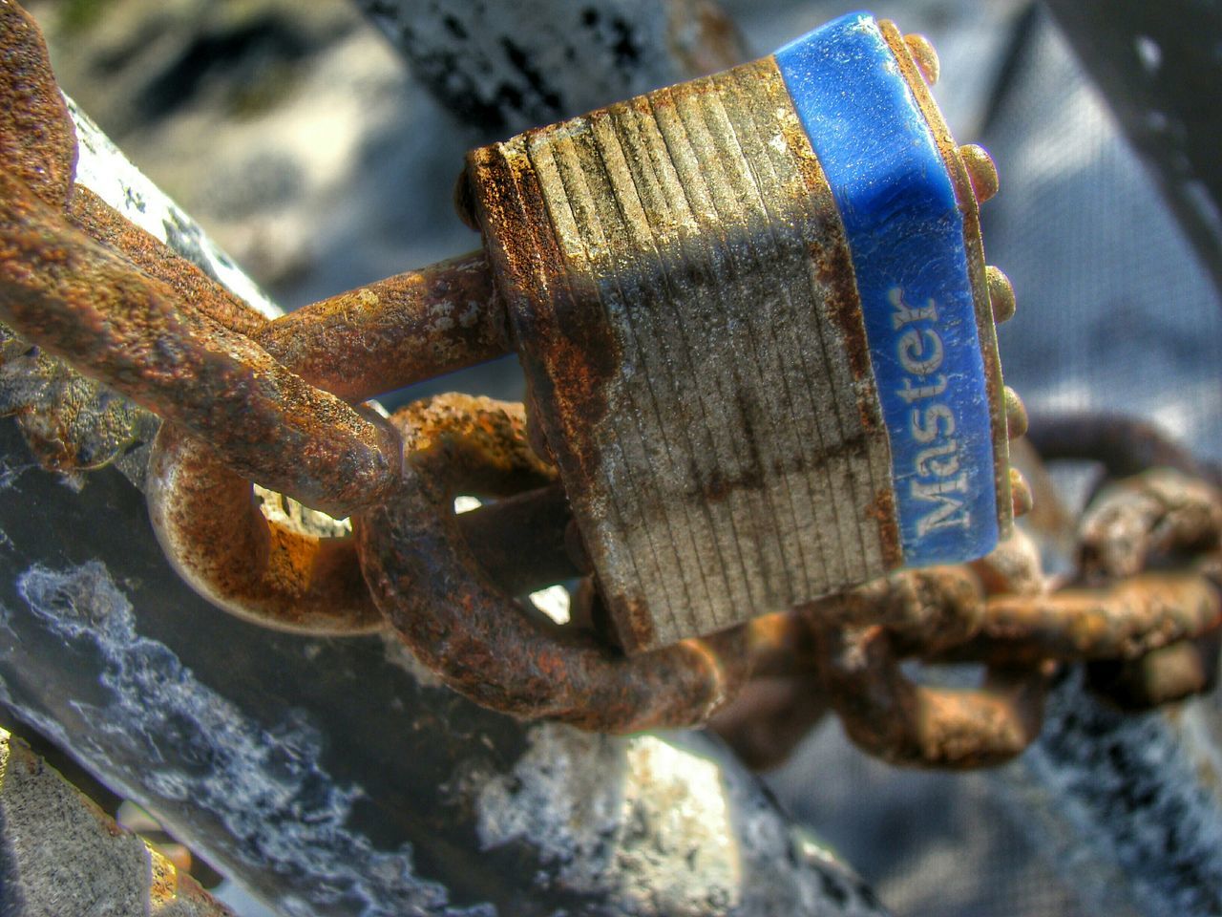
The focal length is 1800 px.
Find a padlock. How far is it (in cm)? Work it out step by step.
Position in the image: (758, 331)
Opposite edges: (738, 68), (777, 610)
Size in the image = √((777 − 738)² + (610 − 68)²) = 543 px
Actual size ≈ 4.3 cm
Depth = focal length × actual size ÷ size in the image = 1800 × 4.3 ÷ 543 = 14.3 cm
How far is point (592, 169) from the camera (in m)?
0.144
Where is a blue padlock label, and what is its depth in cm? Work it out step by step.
Position in the image: (903, 283)
Opposite edges: (840, 18), (972, 557)
Size in the image = √((972 − 840)² + (557 − 18)²) = 555 px
Actual size ≈ 4.4 cm
Depth = focal length × actual size ÷ size in the image = 1800 × 4.4 ÷ 555 = 14.3 cm
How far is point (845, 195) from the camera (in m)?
0.139
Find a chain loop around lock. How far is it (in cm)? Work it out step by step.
Position in the image: (490, 615)
Opposite edges: (395, 420), (684, 725)
Size in the image = √((684 − 395)² + (725 − 420)²) = 420 px
Actual size ≈ 3.6 cm
Depth = focal length × actual size ÷ size in the image = 1800 × 3.6 ÷ 420 = 15.4 cm
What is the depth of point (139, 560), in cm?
15.6
